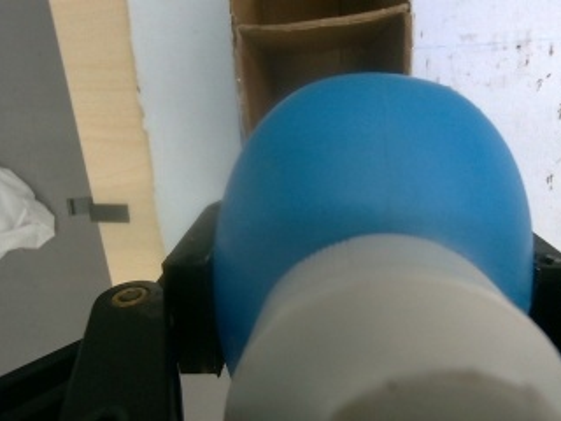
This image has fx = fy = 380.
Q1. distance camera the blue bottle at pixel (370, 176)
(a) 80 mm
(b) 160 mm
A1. a

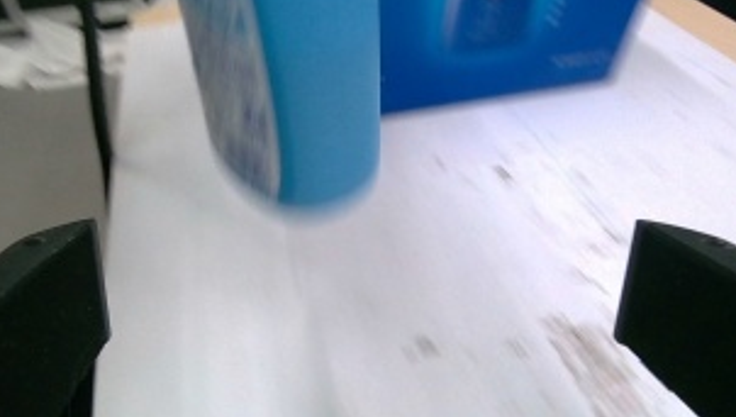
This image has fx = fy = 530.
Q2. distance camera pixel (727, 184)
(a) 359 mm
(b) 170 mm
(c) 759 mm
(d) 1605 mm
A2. a

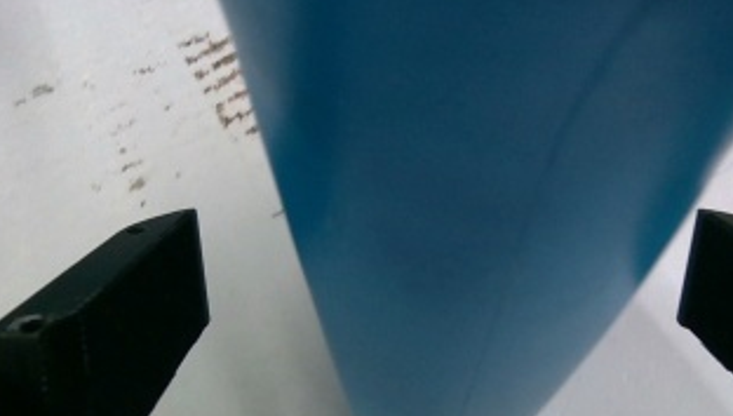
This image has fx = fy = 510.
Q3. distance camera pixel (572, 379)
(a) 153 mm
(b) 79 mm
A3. a

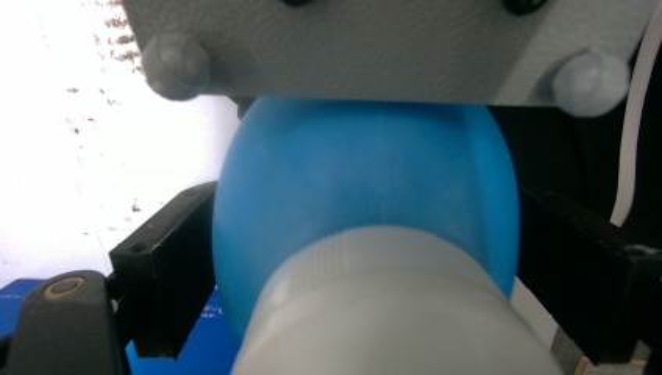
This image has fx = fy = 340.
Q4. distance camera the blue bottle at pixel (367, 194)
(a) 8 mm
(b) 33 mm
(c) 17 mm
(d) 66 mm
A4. d

